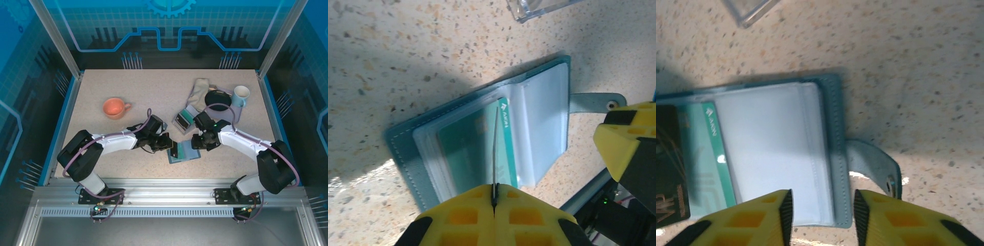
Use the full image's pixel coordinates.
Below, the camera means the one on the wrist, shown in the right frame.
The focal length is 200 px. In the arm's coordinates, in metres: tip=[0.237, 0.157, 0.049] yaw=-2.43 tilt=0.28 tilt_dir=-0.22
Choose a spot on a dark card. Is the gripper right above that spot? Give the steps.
Dark card: at (667, 159)
Going straight down, the gripper lands at: (834, 163)
Error right in the image ≈ -0.108 m
Error up in the image ≈ 0.005 m
Image right, in the arm's axes = (cos(yaw), sin(yaw)) = (cos(-2.43), sin(-2.43)) = (-0.757, -0.653)
Image up, in the arm's axes = (-sin(yaw), cos(yaw)) = (0.653, -0.757)
Move = error right × image right + error up × image up = -0.108 × (-0.757, -0.653) + 0.005 × (0.653, -0.757) = (0.085, 0.067) m
New position = tip + move = (0.237, 0.157) + (0.085, 0.067) = (0.322, 0.224) m
Distance to move = √(0.085² + 0.067²) = 0.108 m
Lined up (within 0.02 m)? 0.108 ≥ 0.02, so no
